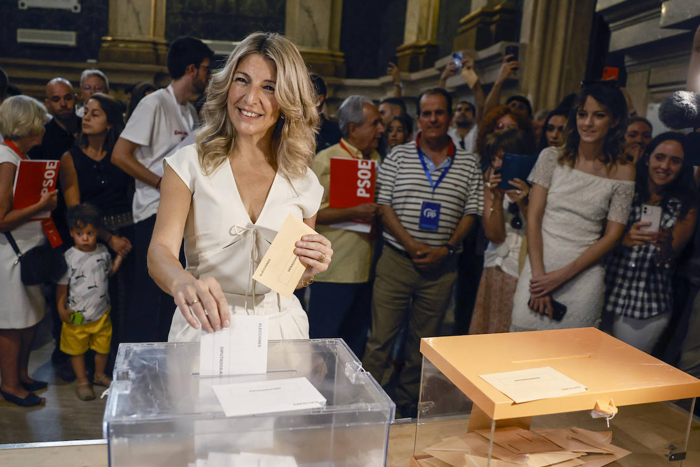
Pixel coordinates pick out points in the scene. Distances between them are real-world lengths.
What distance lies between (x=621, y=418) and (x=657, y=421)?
80mm

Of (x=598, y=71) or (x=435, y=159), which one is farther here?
(x=598, y=71)

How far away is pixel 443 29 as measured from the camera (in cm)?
682

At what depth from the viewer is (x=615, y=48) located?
3.71 meters

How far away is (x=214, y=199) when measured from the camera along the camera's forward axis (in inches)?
59.1

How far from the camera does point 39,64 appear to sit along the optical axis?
25.9 ft

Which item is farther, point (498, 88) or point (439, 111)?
point (498, 88)

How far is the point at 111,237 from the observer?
3.18 metres

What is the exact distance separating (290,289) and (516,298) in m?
1.78

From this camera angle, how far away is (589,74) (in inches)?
160

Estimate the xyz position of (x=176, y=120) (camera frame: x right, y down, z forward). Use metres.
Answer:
(-0.94, -0.61, 3.10)

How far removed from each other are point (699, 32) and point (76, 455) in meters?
2.72

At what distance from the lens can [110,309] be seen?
10.7ft

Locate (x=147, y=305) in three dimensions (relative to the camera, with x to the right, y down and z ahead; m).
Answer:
(-1.14, 0.41, 3.21)

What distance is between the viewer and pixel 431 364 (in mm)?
1321

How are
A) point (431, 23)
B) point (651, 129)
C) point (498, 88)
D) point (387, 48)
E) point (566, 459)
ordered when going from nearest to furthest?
point (566, 459)
point (651, 129)
point (498, 88)
point (431, 23)
point (387, 48)

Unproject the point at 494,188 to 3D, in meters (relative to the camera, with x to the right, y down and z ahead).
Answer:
(0.71, -0.22, 2.93)

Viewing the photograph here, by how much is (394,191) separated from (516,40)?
2710mm

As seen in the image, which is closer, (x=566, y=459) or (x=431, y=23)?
(x=566, y=459)

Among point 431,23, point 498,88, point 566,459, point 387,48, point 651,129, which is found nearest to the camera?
point 566,459

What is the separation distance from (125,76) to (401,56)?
3.86 metres

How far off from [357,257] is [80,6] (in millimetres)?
7512

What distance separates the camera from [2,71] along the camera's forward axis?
3.35m
